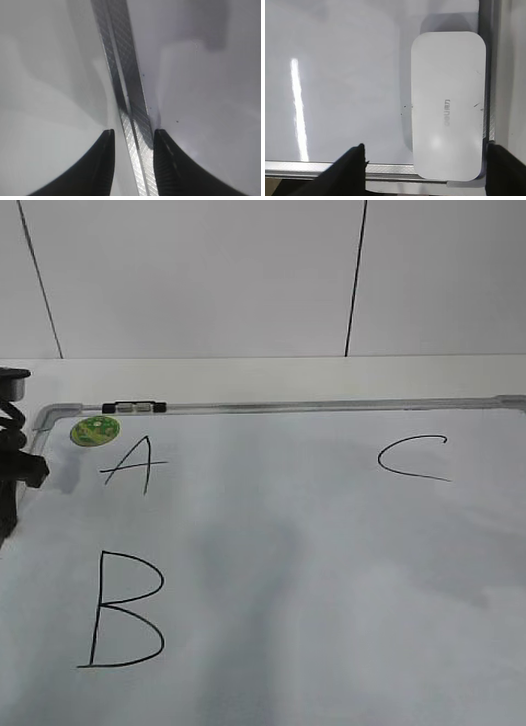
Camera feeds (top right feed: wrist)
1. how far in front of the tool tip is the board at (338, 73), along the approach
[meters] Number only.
0.145
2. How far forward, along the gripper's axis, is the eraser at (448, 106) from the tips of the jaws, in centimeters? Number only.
9.4
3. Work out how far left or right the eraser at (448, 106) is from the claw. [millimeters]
right: 22
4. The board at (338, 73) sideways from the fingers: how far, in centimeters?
left: 8.2
